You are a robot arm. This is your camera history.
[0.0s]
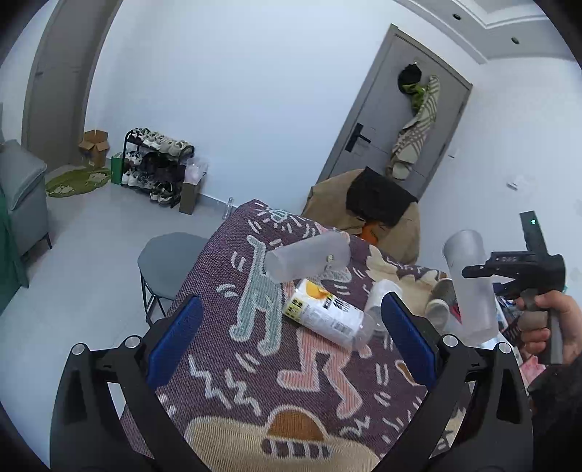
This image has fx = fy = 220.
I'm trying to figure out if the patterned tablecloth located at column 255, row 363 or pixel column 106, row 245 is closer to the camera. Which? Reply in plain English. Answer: Of the two, the patterned tablecloth located at column 255, row 363 and pixel column 106, row 245, the one nearest the camera is the patterned tablecloth located at column 255, row 363.
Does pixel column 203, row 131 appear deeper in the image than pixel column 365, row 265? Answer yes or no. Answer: yes
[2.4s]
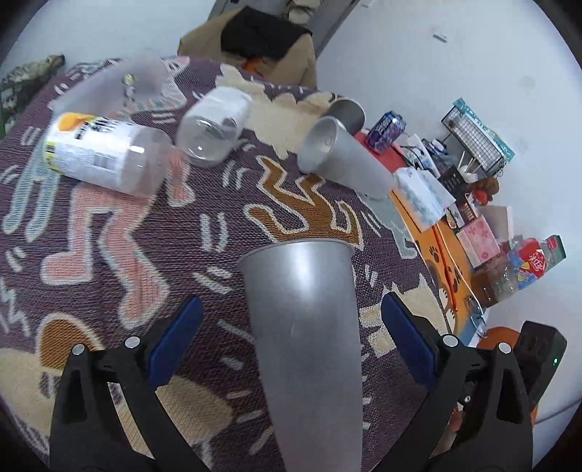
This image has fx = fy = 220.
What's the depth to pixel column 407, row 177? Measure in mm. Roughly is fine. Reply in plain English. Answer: Pixel column 407, row 177 sits 413 millimeters from the camera.
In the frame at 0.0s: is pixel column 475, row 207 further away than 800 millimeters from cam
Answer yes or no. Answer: yes
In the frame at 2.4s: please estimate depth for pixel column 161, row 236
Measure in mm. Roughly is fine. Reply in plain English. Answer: From where the picture was taken, pixel column 161, row 236 is about 169 millimeters away.
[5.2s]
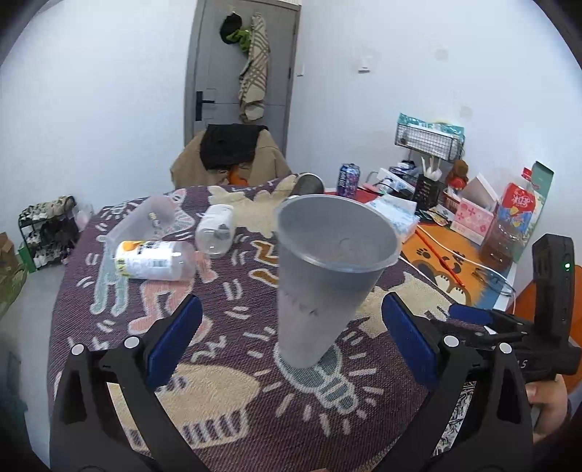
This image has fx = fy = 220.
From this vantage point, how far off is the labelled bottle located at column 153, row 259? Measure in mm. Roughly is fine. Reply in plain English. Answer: From the lens, the labelled bottle located at column 153, row 259 is about 283 millimeters away.
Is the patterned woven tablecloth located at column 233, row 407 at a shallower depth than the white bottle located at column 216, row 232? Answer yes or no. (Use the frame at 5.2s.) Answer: yes
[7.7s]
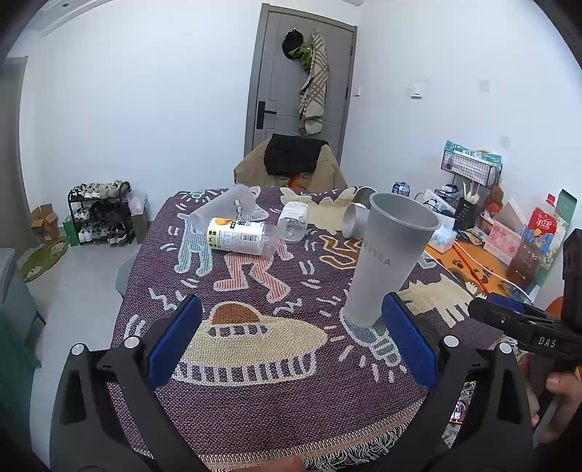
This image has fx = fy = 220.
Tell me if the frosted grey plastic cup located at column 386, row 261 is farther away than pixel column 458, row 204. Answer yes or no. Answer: no
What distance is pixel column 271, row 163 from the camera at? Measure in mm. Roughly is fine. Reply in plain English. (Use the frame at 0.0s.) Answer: Relative to the camera, pixel column 271, row 163 sits at a depth of 1694 millimeters.
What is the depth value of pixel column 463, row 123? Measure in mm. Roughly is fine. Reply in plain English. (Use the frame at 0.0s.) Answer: Pixel column 463, row 123 sits 1287 millimeters from the camera.
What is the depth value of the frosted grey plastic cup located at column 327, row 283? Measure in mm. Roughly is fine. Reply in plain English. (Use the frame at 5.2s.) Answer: The camera sees the frosted grey plastic cup located at column 327, row 283 at a depth of 121 millimeters.
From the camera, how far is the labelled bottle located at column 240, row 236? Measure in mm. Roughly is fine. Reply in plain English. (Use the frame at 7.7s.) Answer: The labelled bottle located at column 240, row 236 sits 399 millimeters from the camera.
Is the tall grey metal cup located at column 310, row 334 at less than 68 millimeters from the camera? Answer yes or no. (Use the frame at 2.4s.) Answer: no
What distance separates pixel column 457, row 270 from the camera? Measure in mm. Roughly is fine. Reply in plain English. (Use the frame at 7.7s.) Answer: The camera sees pixel column 457, row 270 at a depth of 461 millimeters.
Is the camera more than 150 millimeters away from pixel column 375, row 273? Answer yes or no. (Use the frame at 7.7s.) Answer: yes
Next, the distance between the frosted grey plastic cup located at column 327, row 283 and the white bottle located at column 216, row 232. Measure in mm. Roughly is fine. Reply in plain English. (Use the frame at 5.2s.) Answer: As the crow flies, the frosted grey plastic cup located at column 327, row 283 to the white bottle located at column 216, row 232 is 281 millimeters.
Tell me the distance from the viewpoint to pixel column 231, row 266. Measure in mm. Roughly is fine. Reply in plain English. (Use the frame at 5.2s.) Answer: The scene depth at pixel column 231, row 266 is 374 millimeters.
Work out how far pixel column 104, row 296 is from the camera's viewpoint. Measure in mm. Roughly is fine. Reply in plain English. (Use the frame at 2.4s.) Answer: Relative to the camera, pixel column 104, row 296 sits at a depth of 119 millimeters.
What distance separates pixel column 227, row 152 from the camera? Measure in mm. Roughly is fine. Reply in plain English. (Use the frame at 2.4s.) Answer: The z-distance from the camera to pixel column 227, row 152 is 227 millimeters.
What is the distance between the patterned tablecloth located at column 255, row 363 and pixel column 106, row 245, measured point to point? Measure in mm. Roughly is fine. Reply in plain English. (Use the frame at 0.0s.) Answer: Pixel column 106, row 245 lies at a distance from the patterned tablecloth located at column 255, row 363 of about 1426 millimeters.
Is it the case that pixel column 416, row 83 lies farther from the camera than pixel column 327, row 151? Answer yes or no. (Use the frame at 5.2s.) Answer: no
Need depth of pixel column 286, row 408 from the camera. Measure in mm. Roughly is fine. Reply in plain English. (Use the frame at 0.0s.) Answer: The depth of pixel column 286, row 408 is 200 millimeters.
